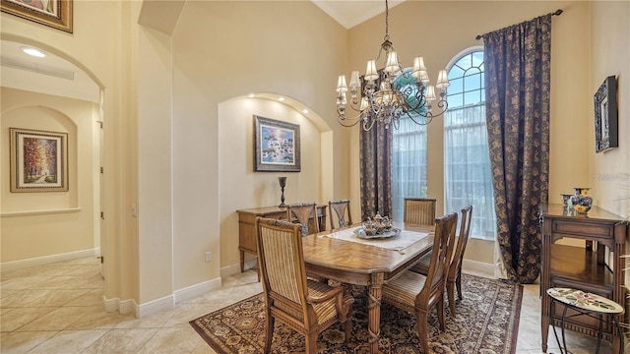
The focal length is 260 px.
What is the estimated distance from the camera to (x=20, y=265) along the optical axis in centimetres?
398

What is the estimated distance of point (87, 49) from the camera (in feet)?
8.25

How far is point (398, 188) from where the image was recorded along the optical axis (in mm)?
4637

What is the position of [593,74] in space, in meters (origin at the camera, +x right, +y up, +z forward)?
(3.09, 1.14, 2.88)

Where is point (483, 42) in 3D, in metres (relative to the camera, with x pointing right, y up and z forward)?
(2.41, 1.91, 3.69)

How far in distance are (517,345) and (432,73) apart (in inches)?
145

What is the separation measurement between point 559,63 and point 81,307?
621 cm

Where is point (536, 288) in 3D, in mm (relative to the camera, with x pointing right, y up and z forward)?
(2698, -1358, 3150)

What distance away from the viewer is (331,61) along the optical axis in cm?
505

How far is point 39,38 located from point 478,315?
4752 millimetres

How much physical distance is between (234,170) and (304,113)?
1.77m

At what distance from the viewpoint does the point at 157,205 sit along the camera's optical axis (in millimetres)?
2697

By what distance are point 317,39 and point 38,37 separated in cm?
375

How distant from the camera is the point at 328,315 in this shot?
182 cm

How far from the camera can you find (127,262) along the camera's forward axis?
8.80 feet

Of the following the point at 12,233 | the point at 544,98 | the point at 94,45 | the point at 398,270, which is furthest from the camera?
the point at 12,233

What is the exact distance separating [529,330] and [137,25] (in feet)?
15.2

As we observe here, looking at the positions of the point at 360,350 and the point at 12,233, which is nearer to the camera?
the point at 360,350

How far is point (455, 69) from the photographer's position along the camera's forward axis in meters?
4.09

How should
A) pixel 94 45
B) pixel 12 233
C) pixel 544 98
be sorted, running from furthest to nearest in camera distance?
1. pixel 12 233
2. pixel 544 98
3. pixel 94 45

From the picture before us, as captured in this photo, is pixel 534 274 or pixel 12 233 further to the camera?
pixel 12 233

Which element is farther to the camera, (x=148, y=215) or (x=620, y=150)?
(x=148, y=215)

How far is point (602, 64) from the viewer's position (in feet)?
8.31
